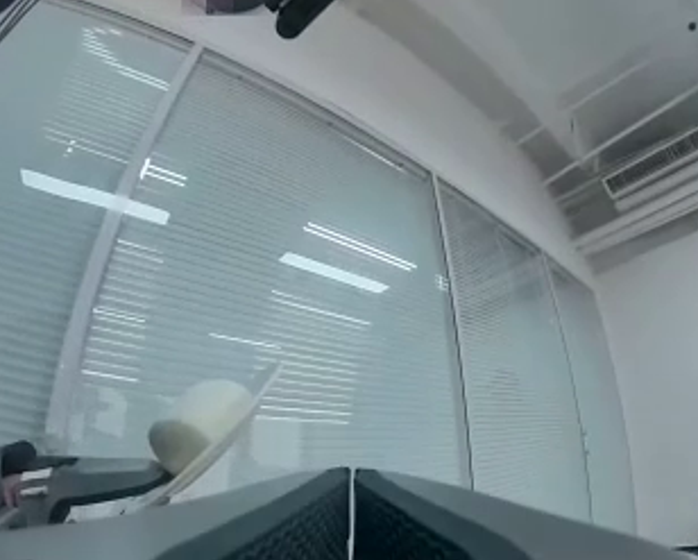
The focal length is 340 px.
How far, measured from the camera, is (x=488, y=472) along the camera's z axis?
101.4cm

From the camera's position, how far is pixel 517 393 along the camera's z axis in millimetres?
1303

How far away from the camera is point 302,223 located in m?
0.988

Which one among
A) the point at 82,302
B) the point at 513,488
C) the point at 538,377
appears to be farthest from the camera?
the point at 538,377

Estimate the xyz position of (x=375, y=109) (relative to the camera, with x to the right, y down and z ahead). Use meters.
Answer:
(0.113, -0.759, 1.449)

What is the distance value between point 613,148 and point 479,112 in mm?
1319

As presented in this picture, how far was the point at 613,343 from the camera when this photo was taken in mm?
2525

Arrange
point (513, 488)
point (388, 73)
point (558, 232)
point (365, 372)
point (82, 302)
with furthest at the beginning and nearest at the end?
point (558, 232), point (388, 73), point (513, 488), point (365, 372), point (82, 302)

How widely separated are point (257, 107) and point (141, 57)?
40.1 cm

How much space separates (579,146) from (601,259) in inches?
44.07

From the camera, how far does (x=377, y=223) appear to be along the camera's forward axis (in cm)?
118.5

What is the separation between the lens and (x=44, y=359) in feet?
1.630

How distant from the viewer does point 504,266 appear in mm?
1658

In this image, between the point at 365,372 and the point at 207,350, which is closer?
the point at 207,350

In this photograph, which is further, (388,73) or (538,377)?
(388,73)

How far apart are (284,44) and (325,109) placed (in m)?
0.366

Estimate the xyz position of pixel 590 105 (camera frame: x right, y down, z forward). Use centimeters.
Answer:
(183.8, -137.9, 216.7)

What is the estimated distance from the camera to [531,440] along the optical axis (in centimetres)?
123.8

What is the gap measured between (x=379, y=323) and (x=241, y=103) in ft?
2.736

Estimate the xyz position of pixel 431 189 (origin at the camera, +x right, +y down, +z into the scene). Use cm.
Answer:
(37.1, -41.3, 150.3)

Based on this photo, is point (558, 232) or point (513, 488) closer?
point (513, 488)

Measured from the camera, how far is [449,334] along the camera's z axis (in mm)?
1178

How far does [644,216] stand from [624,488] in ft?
6.959
